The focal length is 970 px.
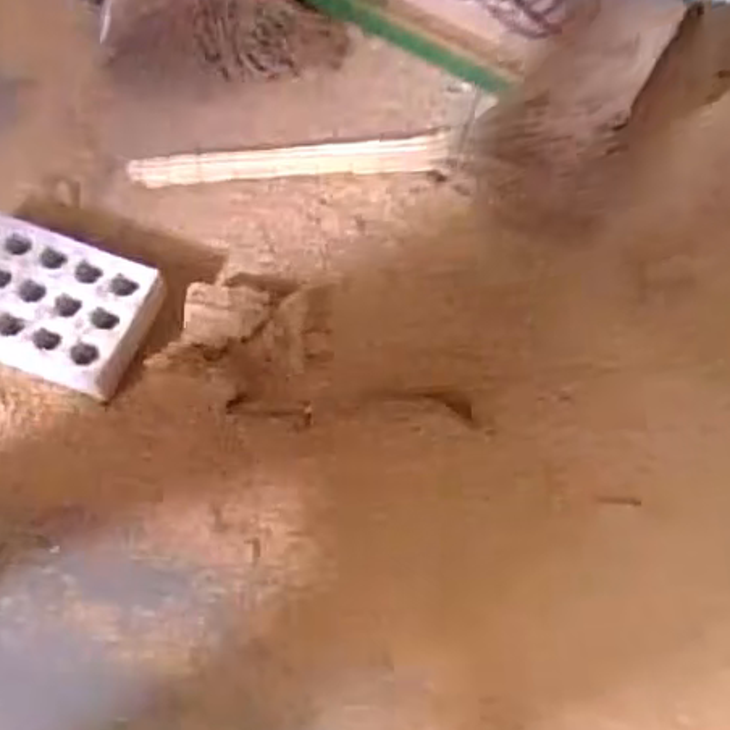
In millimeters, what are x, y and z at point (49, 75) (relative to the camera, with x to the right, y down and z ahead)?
(-486, -447, 1432)

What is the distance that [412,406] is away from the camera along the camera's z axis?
44.89 inches

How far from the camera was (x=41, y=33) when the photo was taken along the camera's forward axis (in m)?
1.399

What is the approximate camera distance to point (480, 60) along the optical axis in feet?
4.449

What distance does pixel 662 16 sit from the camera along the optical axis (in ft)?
3.819

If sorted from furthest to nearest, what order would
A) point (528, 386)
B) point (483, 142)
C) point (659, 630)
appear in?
1. point (483, 142)
2. point (528, 386)
3. point (659, 630)

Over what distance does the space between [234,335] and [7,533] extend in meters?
0.360

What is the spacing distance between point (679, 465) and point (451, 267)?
39.1 centimetres

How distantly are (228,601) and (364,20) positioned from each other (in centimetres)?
84.5

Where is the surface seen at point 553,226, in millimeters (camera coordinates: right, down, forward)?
(243, -184, 1312)

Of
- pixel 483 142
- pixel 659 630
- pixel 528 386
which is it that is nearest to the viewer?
pixel 659 630

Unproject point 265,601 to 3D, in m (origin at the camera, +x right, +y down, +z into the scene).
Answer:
(-0.115, 0.266, 1.100)

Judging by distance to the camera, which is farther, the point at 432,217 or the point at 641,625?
the point at 432,217

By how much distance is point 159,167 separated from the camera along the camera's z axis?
4.226ft

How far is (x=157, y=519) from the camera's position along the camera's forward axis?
44.10 inches

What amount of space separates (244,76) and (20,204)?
368 millimetres

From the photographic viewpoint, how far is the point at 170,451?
3.709 feet

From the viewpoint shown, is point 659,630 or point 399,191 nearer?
point 659,630

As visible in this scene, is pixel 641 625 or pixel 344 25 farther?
pixel 344 25

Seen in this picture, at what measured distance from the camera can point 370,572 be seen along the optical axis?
1102 mm

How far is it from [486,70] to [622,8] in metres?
0.254

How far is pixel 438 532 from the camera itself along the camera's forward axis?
1096 mm

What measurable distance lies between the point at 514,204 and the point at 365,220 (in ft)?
0.647
